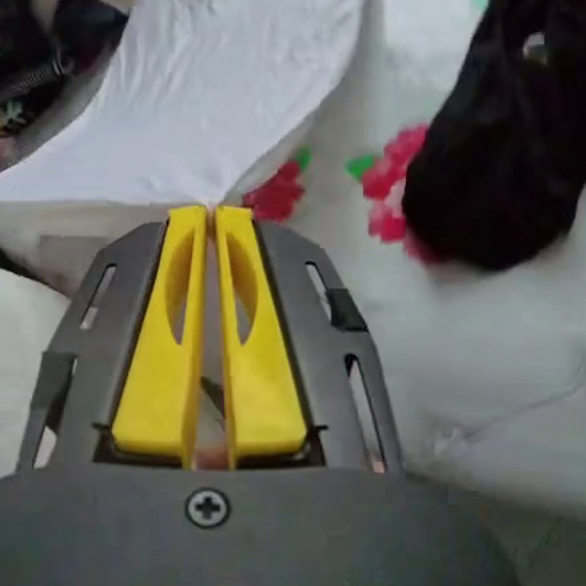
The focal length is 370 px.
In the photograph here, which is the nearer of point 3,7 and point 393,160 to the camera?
point 393,160

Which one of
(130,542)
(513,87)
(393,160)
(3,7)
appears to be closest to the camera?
(130,542)

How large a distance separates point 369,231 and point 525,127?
18.6cm

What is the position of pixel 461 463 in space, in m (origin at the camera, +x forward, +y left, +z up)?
(0.312, -0.153, -0.152)

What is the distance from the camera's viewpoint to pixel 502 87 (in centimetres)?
30.5

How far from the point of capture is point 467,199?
1.036 ft

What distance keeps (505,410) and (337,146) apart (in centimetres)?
33.5

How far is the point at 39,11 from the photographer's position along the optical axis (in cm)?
73.4

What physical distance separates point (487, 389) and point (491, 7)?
1.329 feet

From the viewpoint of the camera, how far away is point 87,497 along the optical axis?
0.047m

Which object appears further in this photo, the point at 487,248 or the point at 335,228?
the point at 335,228

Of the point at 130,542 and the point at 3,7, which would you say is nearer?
the point at 130,542

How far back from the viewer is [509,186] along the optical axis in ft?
0.983

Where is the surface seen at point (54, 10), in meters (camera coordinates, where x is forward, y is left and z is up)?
(0.754, 0.685, 0.844)

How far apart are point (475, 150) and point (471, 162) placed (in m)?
0.011

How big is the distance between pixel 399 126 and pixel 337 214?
0.128 metres

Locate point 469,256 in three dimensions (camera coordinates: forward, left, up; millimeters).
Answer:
(336, -164, 27)

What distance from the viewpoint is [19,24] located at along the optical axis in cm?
71.2

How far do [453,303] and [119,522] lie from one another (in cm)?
34.4

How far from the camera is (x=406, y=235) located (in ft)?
1.243

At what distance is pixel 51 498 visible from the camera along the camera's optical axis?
45mm

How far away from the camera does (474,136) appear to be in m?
0.298

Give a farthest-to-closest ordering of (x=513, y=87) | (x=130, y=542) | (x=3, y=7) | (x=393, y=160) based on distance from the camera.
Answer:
(x=3, y=7) → (x=393, y=160) → (x=513, y=87) → (x=130, y=542)
